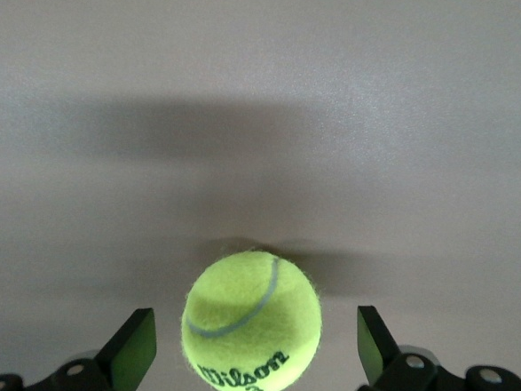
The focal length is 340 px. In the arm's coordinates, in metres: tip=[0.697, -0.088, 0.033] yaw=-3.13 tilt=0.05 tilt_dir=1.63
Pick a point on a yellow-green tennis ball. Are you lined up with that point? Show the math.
Yellow-green tennis ball: pixel (252, 319)
Where the gripper would land: (256, 313)
Offset right in the picture ~ -0.001 m
Offset up in the picture ~ 0.008 m
Picture right, in the arm's axes = (cos(yaw), sin(yaw)) = (cos(-3.13), sin(-3.13)) = (-1.000, -0.012)
Picture up, in the arm's axes = (-sin(yaw), cos(yaw)) = (0.012, -1.000)
Move = offset right * picture right + offset up * picture up = -0.001 * (-1.000, -0.012) + 0.008 * (0.012, -1.000) = (0.001, -0.008) m
New position = tip + move = (0.697, -0.088) + (0.001, -0.008) = (0.698, -0.096) m
Distance to move = sqrt(0.001**2 + (-0.008)**2) = 0.008 m
Lined up (within 0.02 m)? 0.008 < 0.02, so yes
